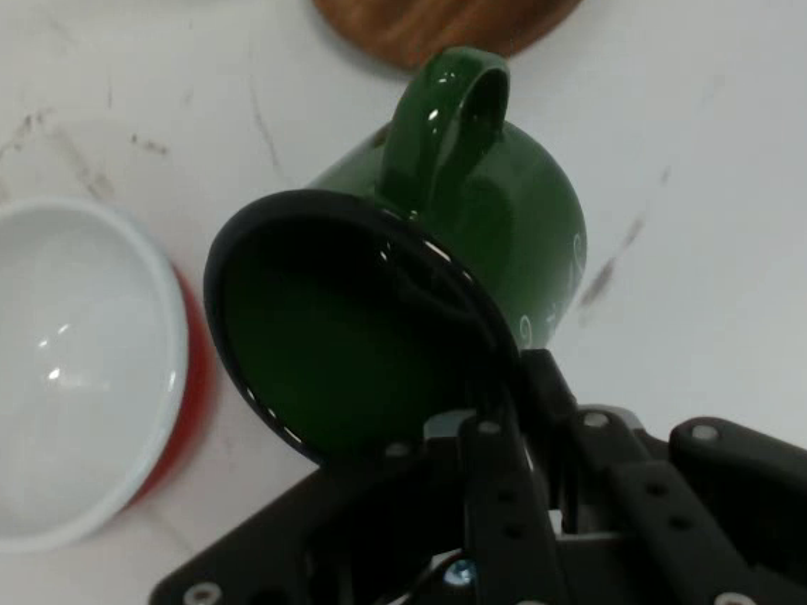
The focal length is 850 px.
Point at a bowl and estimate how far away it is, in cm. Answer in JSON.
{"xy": [41, 413], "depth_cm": 39.9}
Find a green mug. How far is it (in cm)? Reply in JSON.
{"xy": [486, 229], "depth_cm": 19.7}
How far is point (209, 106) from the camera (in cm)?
42.3
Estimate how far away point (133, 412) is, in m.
0.390
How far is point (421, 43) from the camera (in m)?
0.383
